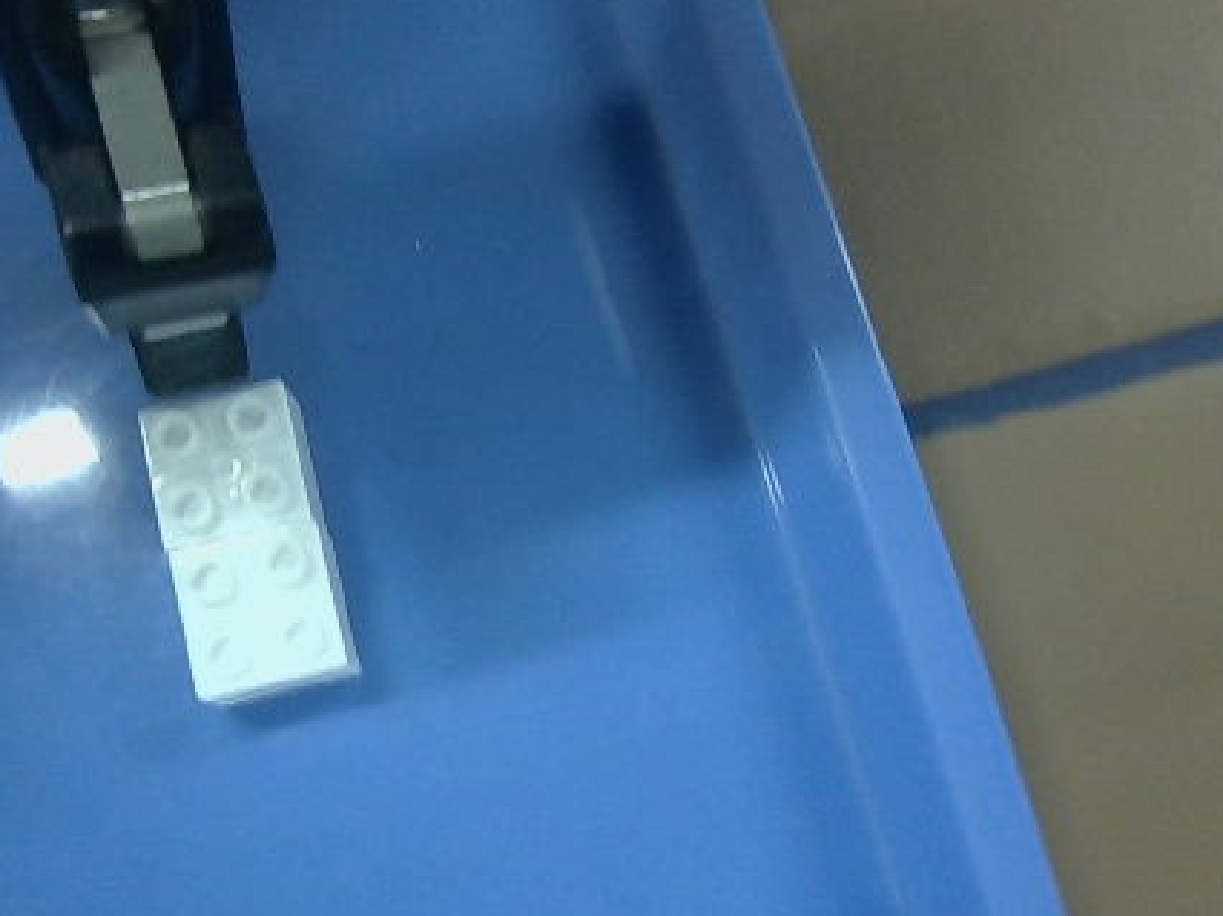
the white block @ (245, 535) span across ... 1.3 in.
